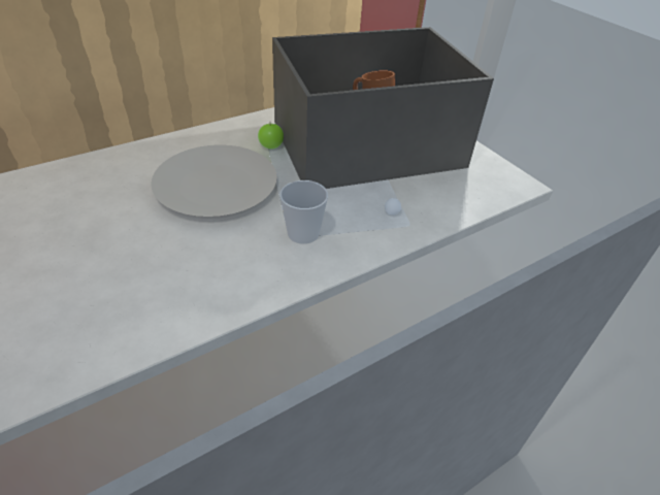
The cup at (x=303, y=219) and the plate at (x=213, y=180) sit about two hundred ninety-one millimetres from each other.
Measured from the camera, the closer of pixel (x=138, y=380) and the cup at (x=303, y=219) is pixel (x=138, y=380).
Between pixel (x=138, y=380) and pixel (x=519, y=235), the distance is two thousand forty-nine millimetres.
The camera is separated from pixel (x=350, y=196) by one thousand seventy-one millimetres.
Comparing pixel (x=411, y=116) with pixel (x=519, y=235), the nearer to the camera is pixel (x=411, y=116).
By my estimate, the plate at (x=213, y=180) is one thousand eighty-two millimetres from the camera.
The distance between the camera and pixel (x=342, y=71) comes out to one thousand two hundred thirty-two millimetres.
For pixel (x=569, y=409) versus pixel (x=350, y=54), closer to the camera is pixel (x=350, y=54).
